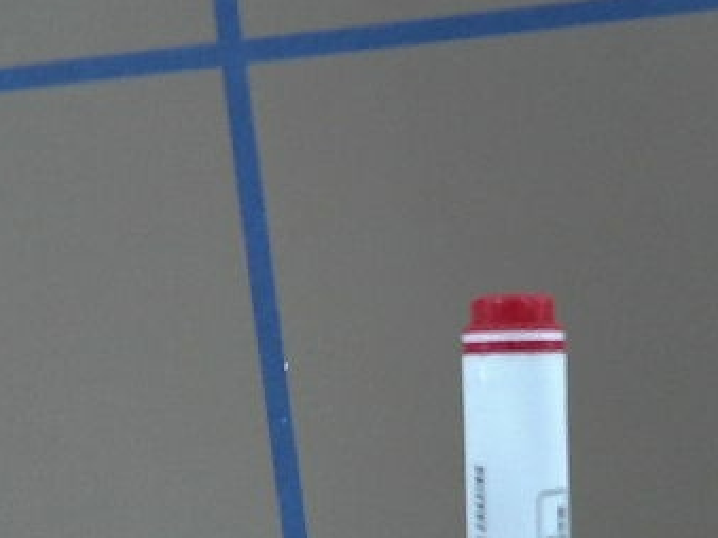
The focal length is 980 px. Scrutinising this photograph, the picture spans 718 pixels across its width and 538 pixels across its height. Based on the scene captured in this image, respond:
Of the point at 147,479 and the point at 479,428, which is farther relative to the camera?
the point at 147,479

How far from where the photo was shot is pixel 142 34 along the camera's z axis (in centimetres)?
40.9

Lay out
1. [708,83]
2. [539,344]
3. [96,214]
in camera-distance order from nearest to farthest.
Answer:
[539,344] → [708,83] → [96,214]

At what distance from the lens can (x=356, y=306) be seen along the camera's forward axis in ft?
1.305

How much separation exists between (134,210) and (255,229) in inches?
1.94

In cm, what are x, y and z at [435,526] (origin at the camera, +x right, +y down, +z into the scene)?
(3.1, 10.4, 39.2)

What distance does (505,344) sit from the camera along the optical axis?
13.2cm

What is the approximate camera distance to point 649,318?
38.5 cm

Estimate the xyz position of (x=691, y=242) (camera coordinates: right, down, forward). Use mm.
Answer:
(133, -11, 384)

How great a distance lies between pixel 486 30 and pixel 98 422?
22.2 centimetres

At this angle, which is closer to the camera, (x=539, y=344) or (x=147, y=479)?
(x=539, y=344)

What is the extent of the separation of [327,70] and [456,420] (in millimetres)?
150

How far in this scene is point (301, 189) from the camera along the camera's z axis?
401mm

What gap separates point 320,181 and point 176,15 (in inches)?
3.44

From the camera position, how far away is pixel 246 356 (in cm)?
40.2

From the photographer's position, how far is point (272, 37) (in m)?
0.404

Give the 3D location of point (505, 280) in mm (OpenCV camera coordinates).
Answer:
(59, 5, 392)

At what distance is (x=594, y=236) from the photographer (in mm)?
388

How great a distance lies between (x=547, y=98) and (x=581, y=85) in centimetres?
1.4

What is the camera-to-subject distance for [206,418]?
0.403 meters

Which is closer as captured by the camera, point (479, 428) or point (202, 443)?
point (479, 428)

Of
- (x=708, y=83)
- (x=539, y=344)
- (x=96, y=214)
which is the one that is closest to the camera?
(x=539, y=344)
